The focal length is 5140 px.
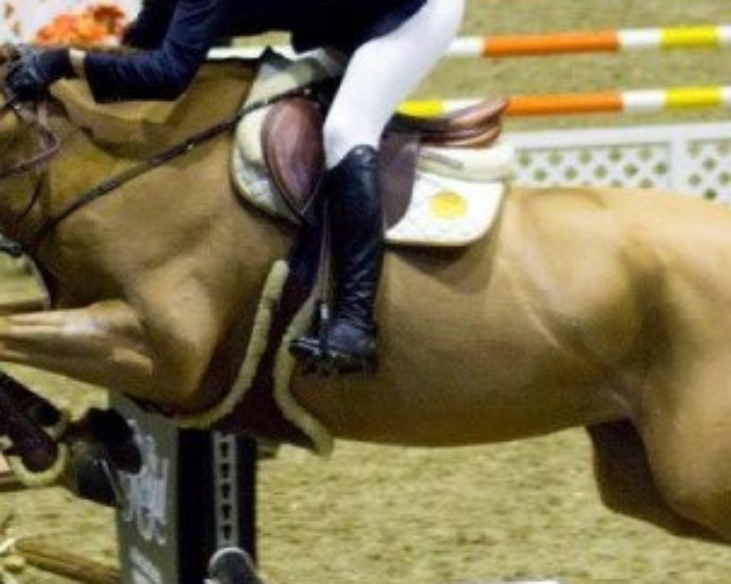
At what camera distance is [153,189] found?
29.0 ft

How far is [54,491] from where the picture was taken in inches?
551

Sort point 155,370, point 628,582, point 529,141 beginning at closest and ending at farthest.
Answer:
point 155,370, point 628,582, point 529,141

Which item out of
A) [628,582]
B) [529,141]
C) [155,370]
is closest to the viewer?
[155,370]

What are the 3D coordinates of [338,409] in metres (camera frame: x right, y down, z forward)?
(-0.05, 0.20, 9.00)

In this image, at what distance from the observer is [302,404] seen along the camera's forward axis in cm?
897

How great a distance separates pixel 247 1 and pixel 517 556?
4091mm

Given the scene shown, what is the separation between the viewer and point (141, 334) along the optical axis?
28.6 feet

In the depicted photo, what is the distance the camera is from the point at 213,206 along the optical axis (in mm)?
8838

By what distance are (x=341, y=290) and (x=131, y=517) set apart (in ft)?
2.83

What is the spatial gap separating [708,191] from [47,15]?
2706 millimetres

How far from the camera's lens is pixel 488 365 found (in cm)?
899

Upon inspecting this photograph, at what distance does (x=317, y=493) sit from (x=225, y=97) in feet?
16.1

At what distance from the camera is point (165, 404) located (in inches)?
347

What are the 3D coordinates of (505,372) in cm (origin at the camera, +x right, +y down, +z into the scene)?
(25, 14, 902)

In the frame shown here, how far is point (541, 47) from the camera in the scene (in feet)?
61.2

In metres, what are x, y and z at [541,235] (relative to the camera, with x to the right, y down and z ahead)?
(0.31, -0.10, 9.11)

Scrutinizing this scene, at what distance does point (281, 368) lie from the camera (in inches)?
350

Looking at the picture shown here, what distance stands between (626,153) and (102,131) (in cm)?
1065

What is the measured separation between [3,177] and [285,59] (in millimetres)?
635

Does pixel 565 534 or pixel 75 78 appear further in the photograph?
pixel 565 534

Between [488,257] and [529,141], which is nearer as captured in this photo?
[488,257]
